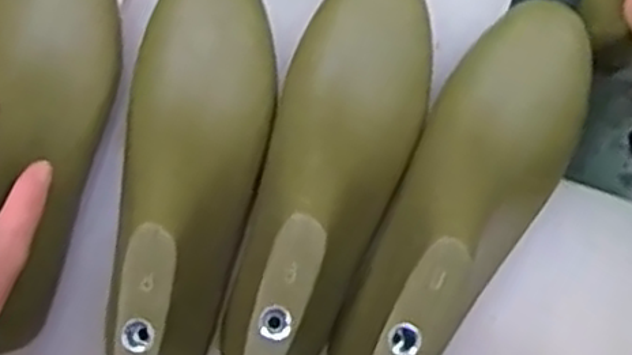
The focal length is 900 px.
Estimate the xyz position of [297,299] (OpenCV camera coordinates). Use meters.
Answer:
(-0.009, 0.060, 0.440)

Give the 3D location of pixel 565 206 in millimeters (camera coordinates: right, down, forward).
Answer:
(147, 17, 542)

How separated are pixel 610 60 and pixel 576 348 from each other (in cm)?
19.1

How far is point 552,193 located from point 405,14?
5.40 inches

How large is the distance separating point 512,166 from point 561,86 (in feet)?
0.183

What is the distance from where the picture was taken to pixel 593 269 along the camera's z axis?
541 millimetres

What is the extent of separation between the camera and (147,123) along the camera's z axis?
19.32 inches

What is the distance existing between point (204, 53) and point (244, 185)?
3.08 inches

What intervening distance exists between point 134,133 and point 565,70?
0.245 m

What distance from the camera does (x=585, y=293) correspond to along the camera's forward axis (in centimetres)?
54.1

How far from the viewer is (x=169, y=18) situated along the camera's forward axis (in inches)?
20.03

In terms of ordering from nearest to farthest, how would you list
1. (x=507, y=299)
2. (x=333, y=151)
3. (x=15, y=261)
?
(x=15, y=261), (x=333, y=151), (x=507, y=299)

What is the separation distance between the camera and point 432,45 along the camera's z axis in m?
0.542

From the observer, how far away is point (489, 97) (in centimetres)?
50.4

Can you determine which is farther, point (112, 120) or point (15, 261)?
point (112, 120)

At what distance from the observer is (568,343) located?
540 millimetres

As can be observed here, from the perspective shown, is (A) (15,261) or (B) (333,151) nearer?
(A) (15,261)

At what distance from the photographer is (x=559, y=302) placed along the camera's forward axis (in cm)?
54.2

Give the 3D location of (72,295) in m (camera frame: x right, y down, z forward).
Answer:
(-0.142, 0.069, 0.518)

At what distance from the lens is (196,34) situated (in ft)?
1.652

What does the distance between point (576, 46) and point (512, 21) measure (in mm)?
38

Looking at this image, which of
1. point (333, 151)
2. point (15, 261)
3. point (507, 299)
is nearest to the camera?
point (15, 261)

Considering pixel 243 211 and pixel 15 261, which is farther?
pixel 243 211
